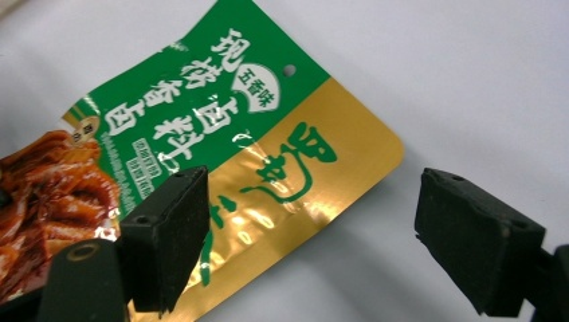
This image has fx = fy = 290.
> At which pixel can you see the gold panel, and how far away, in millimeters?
(295,176), 146 mm
